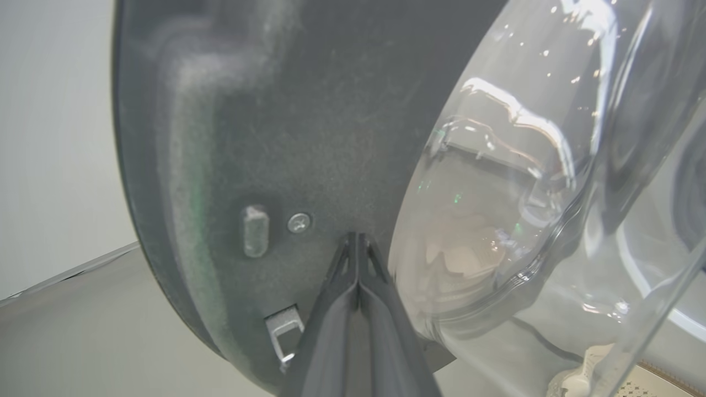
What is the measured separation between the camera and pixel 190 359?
0.437m

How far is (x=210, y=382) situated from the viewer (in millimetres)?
407

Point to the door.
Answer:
(247, 111)
